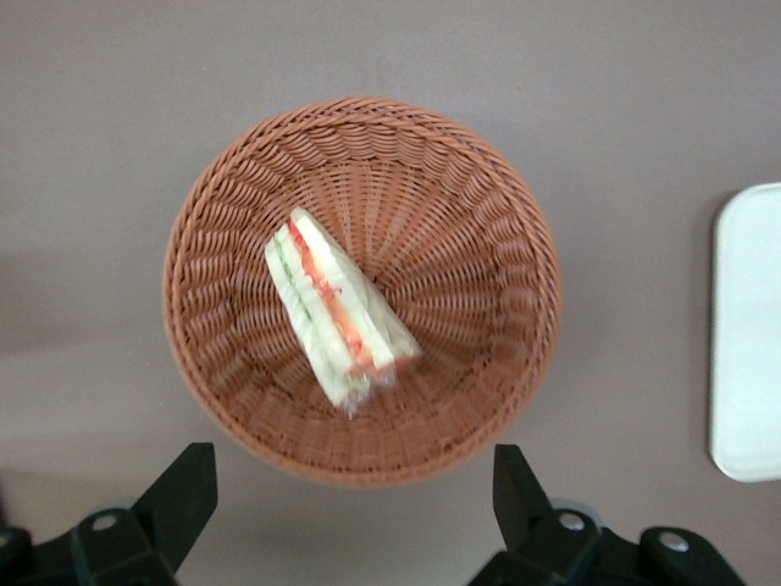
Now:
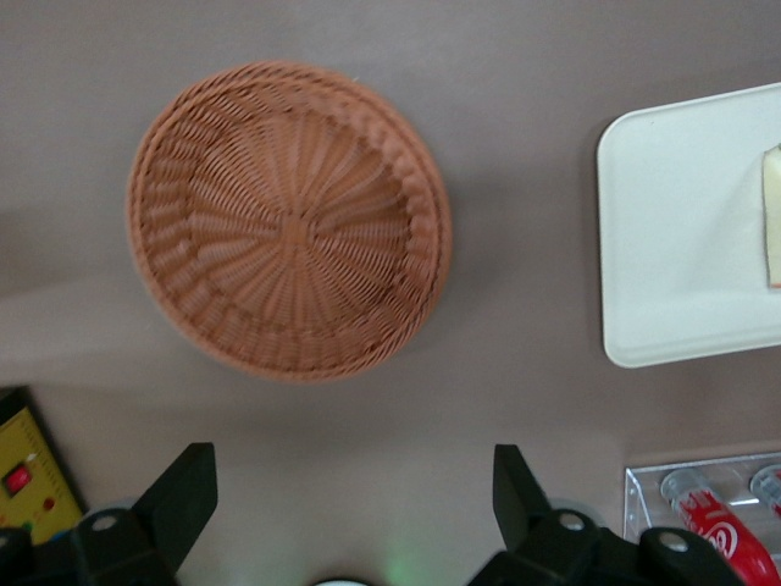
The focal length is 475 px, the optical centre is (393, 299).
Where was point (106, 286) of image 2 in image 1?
[117, 352]
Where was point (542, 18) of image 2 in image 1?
[661, 80]
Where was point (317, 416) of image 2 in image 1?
[358, 527]
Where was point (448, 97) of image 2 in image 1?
[552, 156]
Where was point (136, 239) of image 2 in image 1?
[172, 296]
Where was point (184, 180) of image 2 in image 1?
[237, 230]
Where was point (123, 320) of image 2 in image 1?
[132, 395]
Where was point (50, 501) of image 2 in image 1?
out of view
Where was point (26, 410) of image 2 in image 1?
out of view
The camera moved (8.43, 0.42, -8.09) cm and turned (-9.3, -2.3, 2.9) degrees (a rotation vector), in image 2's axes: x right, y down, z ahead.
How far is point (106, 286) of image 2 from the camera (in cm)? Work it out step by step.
Match in image 1: (117, 352)
Lens distortion: small
Corrected for the turn = (117, 352) rotated by (9.3, 2.3, -2.9) degrees = (145, 287)
Disparity in x = 145 - 106 = 39 px
Pixels from centre = 145 - 393 = -248 px
Depth = (focal length * move right - pixels from centre * move ahead) / disparity = (475 * 8.43 - (-248) * (-8.09)) / 39 = (4004.25 - 2006.32) / 39 = 1997.93 / 39 = 51.2 cm
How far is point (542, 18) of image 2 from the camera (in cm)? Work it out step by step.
Match in image 1: (661, 80)
Lens distortion: small
Corrected for the turn = (661, 80) rotated by (9.3, 2.3, -2.9) degrees = (700, -46)
Disparity in x = 700 - 542 = 158 px
Pixels from centre = 700 - 393 = 307 px
Depth = (focal length * move right - pixels from centre * move ahead) / disparity = (475 * 8.43 - 307 * (-8.09)) / 158 = (4004.25 - (-2483.63)) / 158 = 6487.88 / 158 = 41.1 cm
